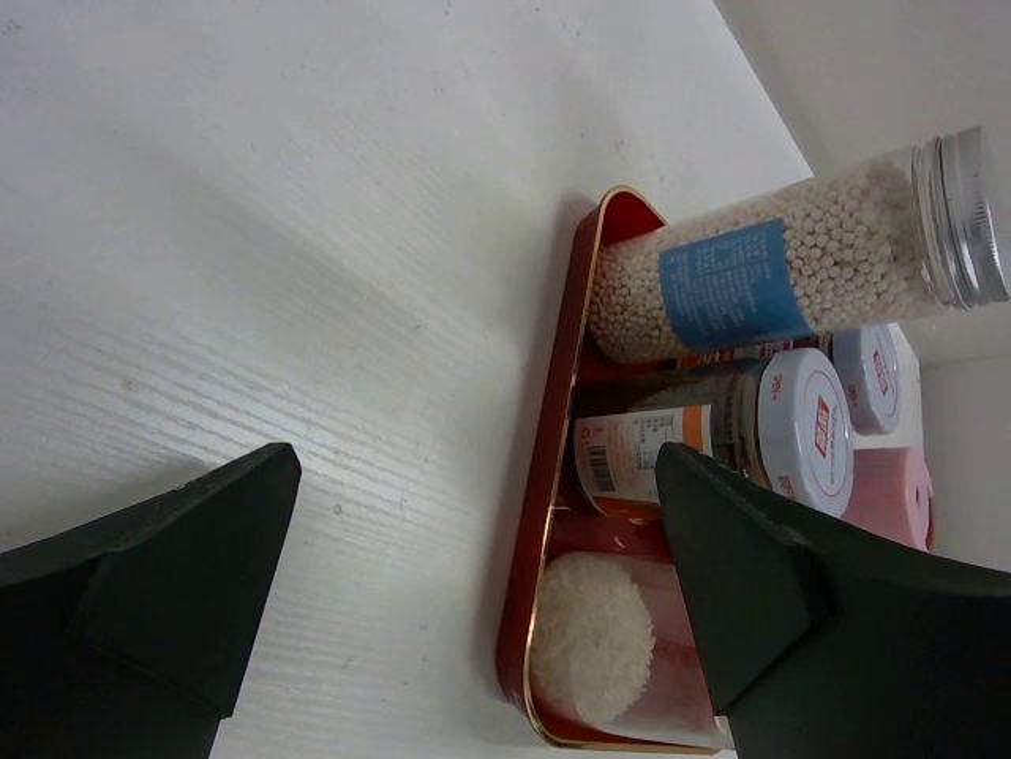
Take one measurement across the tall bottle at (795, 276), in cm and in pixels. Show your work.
Actual span ≈ 5.5 cm
Opposite edges: (779, 189), (806, 334)
Apparent span = √((806 − 779)² + (334 − 189)²) = 147 px
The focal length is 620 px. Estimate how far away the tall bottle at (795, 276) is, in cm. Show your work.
Distance from the camera = focal length × actual span ÷ apparent span = 620 × 5.5 ÷ 147 = 23.2 cm
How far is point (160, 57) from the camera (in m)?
0.168
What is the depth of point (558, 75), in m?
0.301
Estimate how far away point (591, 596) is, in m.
0.227
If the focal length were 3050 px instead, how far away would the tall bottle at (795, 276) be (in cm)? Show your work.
Distance from the camera = focal length × actual span ÷ apparent span = 3050 × 5.5 ÷ 147 = 114.1 cm
